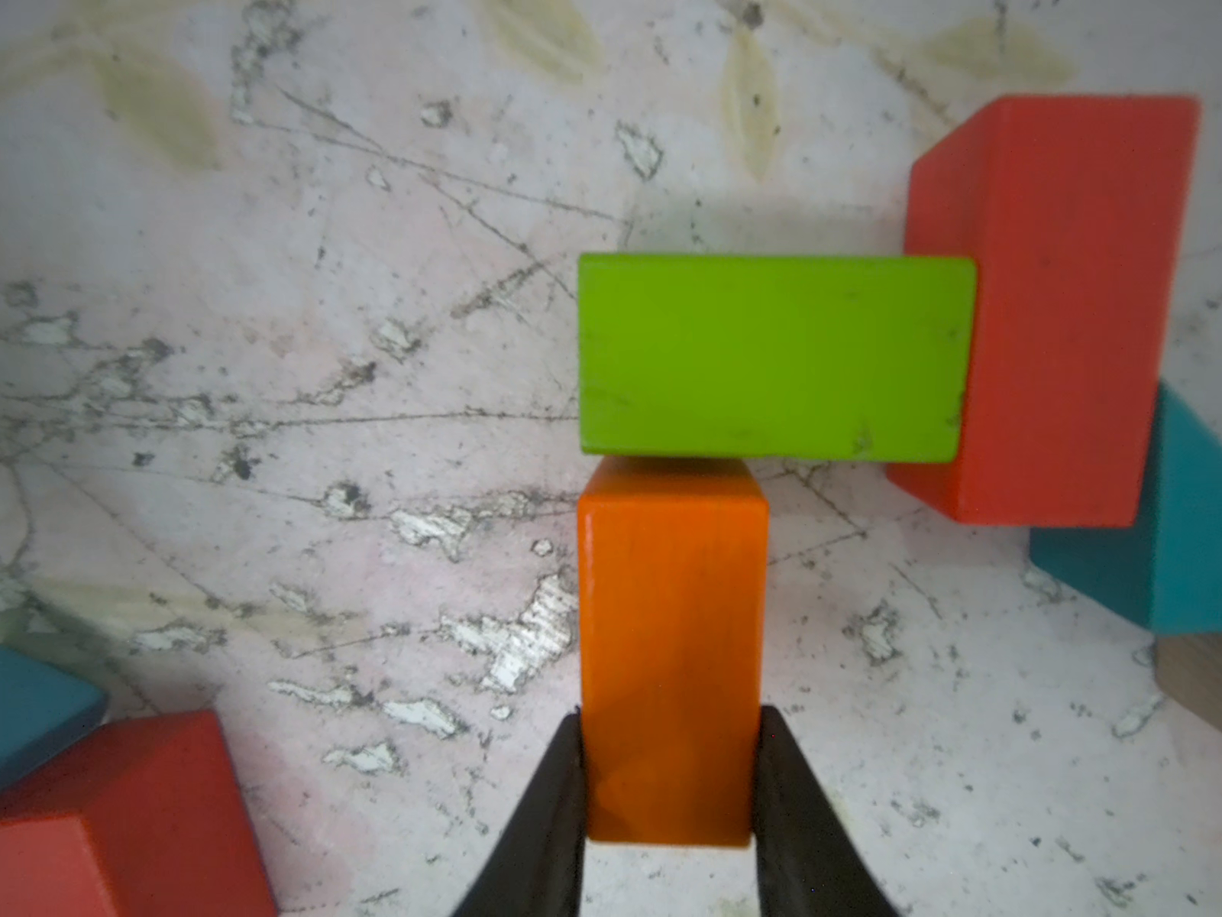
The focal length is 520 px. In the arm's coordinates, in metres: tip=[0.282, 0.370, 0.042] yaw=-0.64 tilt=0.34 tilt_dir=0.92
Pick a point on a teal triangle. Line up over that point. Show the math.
Teal triangle: pixel (1220, 541)
Going straight down, the gripper lands at: (664, 745)
Gap right in the image ≈ 0.089 m
Gap up in the image ≈ 0.038 m
Image right, in the arm's axes = (cos(yaw), sin(yaw)) = (cos(-0.64), sin(-0.64)) = (0.802, -0.597)
Image up, in the arm's axes = (-sin(yaw), cos(yaw)) = (0.597, 0.802)
Move = gap right × image right + gap up × image up = 0.089 × (0.802, -0.597) + 0.038 × (0.597, 0.802) = (0.094, -0.023) m
Goal = tip + move = (0.282, 0.370) + (0.094, -0.023) = (0.376, 0.347) m
Distance to move = √(0.094² + (-0.023)²) = 0.097 m
Lined up to begin with (within 0.02 m)? 0.097 ≥ 0.02, so no
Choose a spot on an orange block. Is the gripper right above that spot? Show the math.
Orange block: pixel (674, 603)
Going straight down, the gripper lands at: (664, 745)
Gap right in the image ≈ 0.001 m
Gap up in the image ≈ 0.029 m
Image right, in the arm's axes = (cos(yaw), sin(yaw)) = (cos(-0.64), sin(-0.64)) = (0.802, -0.597)
Image up, in the arm's axes = (-sin(yaw), cos(yaw)) = (0.597, 0.802)
Move = gap right × image right + gap up × image up = 0.001 × (0.802, -0.597) + 0.029 × (0.597, 0.802) = (0.018, 0.023) m
Goal = tip + move = (0.282, 0.370) + (0.018, 0.023) = (0.300, 0.393) m
Distance to move = √(0.018² + 0.023²) = 0.029 m
Lined up (within 0.02 m)? 0.029 ≥ 0.02, so no
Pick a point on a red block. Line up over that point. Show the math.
Red block: pixel (1061, 302)
Going straight down, the gripper lands at: (664, 745)
Gap right in the image ≈ 0.059 m
Gap up in the image ≈ 0.074 m
Image right, in the arm's axes = (cos(yaw), sin(yaw)) = (cos(-0.64), sin(-0.64)) = (0.802, -0.597)
Image up, in the arm's axes = (-sin(yaw), cos(yaw)) = (0.597, 0.802)
Move = gap right × image right + gap up × image up = 0.059 × (0.802, -0.597) + 0.074 × (0.597, 0.802) = (0.091, 0.024) m
Goal = tip + move = (0.282, 0.370) + (0.091, 0.024) = (0.373, 0.394) m
Distance to move = √(0.091² + 0.024²) = 0.094 m
Lined up to begin with (within 0.02 m)? 0.094 ≥ 0.02, so no
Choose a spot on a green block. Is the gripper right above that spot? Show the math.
Green block: pixel (771, 356)
Going straight down, the gripper lands at: (664, 745)
Gap right in the image ≈ 0.016 m
Gap up in the image ≈ 0.066 m
Image right, in the arm's axes = (cos(yaw), sin(yaw)) = (cos(-0.64), sin(-0.64)) = (0.802, -0.597)
Image up, in the arm's axes = (-sin(yaw), cos(yaw)) = (0.597, 0.802)
Move = gap right × image right + gap up × image up = 0.016 × (0.802, -0.597) + 0.066 × (0.597, 0.802) = (0.052, 0.043) m
Goal = tip + move = (0.282, 0.370) + (0.052, 0.043) = (0.334, 0.413) m
Distance to move = √(0.052² + 0.043²) = 0.067 m
Lined up (within 0.02 m)? 0.067 ≥ 0.02, so no
